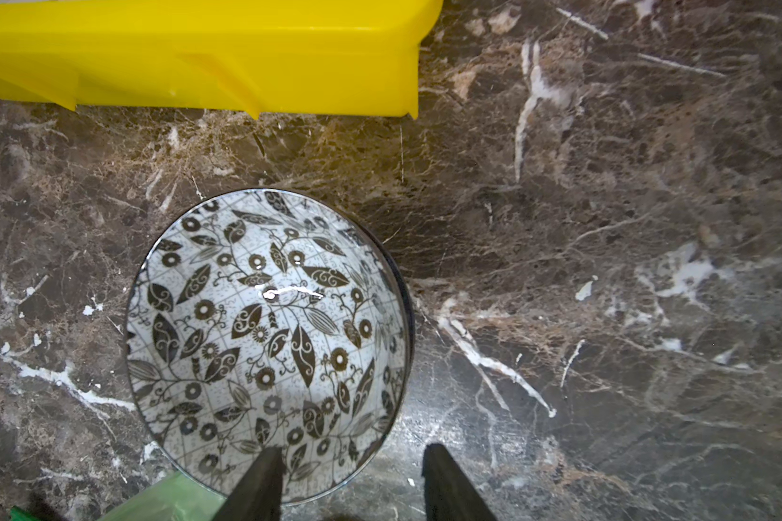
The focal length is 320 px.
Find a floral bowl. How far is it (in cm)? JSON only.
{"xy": [270, 318], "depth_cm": 17.3}
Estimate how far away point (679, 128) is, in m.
0.161
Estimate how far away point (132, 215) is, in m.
0.242
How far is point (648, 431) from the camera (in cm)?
17.1
